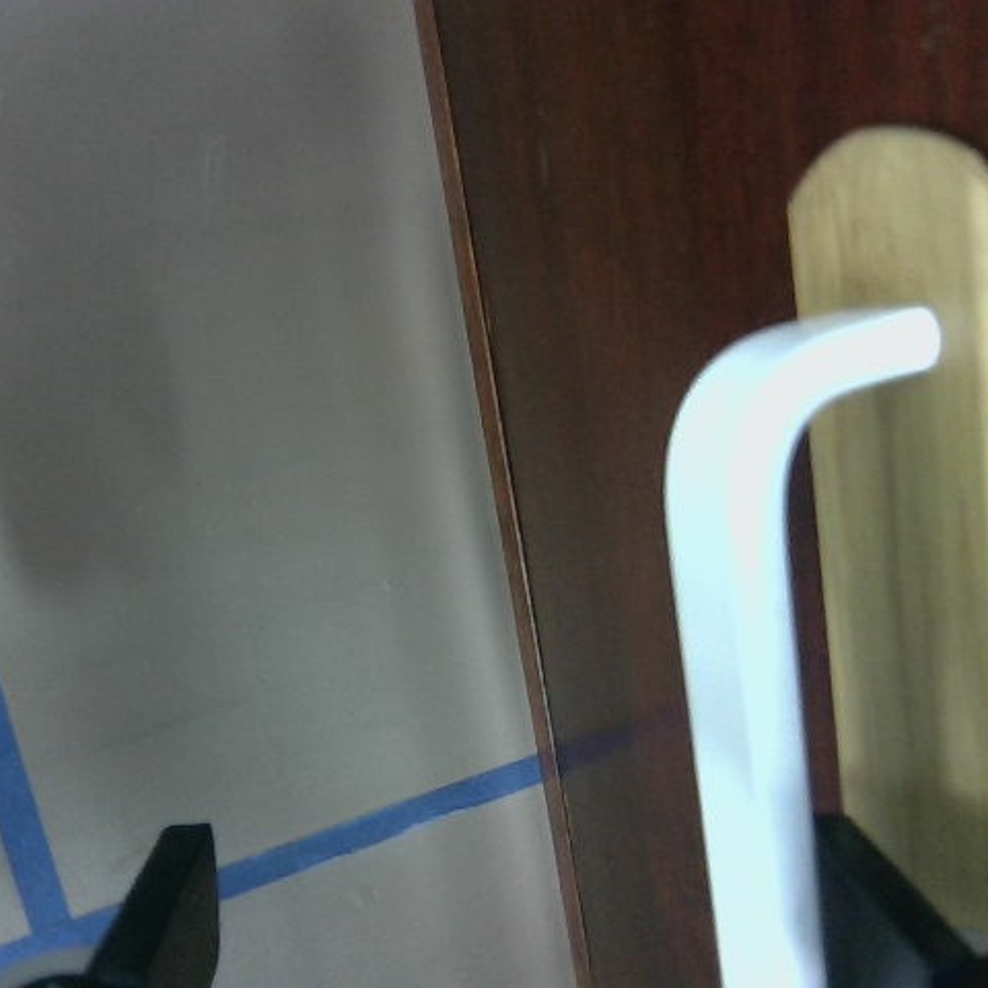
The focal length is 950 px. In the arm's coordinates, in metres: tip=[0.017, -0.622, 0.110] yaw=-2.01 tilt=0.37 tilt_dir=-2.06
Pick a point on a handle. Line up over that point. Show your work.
Handle: pixel (742, 680)
Spot straight below the gripper: (324, 658)
Offset right in the image ≈ 0.010 m
Offset up in the image ≈ 0.041 m (measured in the arm's xy plane; from this camera angle, the point appears below the landing spot)
Image right, in the arm's axes = (cos(yaw), sin(yaw)) = (cos(-2.01), sin(-2.01)) = (-0.425, -0.905)
Image up, in the arm's axes = (-sin(yaw), cos(yaw)) = (0.905, -0.425)
Move = offset right × image right + offset up × image up = 0.010 × (-0.425, -0.905) + 0.041 × (0.905, -0.425) = (0.033, -0.026) m
New position = tip + move = (0.017, -0.622) + (0.033, -0.026) = (0.050, -0.648) m
Length of the move = √(0.033² + (-0.026)²) = 0.042 m
Lined up before the move (within 0.02 m)? 0.042 ≥ 0.02, so no
